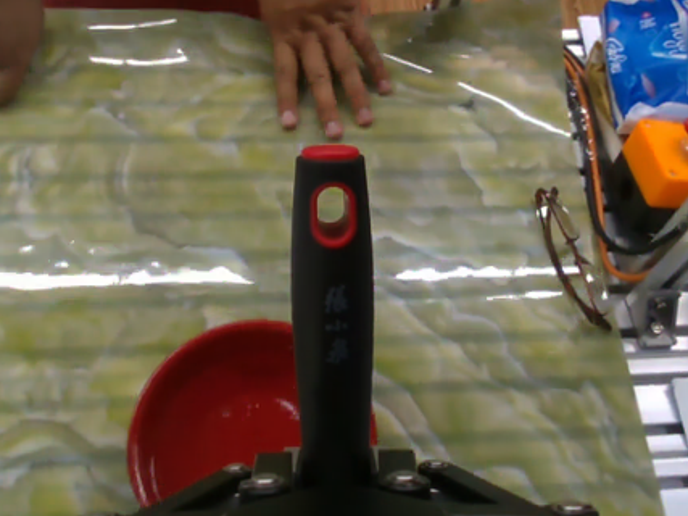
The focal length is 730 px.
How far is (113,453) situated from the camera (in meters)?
0.522

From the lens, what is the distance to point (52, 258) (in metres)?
0.591

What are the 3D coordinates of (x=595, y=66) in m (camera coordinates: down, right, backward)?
(-0.182, 0.240, -0.696)

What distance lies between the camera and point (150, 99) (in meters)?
0.674

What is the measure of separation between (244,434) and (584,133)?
1.383 feet

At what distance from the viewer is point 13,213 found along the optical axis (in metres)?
0.608

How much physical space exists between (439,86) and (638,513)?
0.412 m

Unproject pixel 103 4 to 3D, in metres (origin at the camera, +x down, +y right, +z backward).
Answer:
(-0.249, -0.236, -0.721)

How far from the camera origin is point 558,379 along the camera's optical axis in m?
0.573

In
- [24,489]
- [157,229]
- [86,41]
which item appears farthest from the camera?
[86,41]

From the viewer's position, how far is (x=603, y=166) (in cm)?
66.8

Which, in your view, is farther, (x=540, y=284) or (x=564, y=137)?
(x=564, y=137)

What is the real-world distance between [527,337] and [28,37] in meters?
0.495

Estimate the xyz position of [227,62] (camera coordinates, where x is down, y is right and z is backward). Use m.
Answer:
(-0.188, -0.111, -0.701)

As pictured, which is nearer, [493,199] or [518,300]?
[518,300]

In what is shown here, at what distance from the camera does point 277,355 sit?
0.534 metres

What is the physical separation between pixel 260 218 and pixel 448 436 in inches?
9.38

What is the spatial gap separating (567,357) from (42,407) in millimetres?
403

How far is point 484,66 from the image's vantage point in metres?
0.716

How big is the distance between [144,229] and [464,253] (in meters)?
0.272

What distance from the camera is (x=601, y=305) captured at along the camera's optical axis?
60.8 centimetres

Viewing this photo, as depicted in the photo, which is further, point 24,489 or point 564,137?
point 564,137

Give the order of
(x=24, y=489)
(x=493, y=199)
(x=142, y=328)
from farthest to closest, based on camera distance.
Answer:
(x=493, y=199)
(x=142, y=328)
(x=24, y=489)
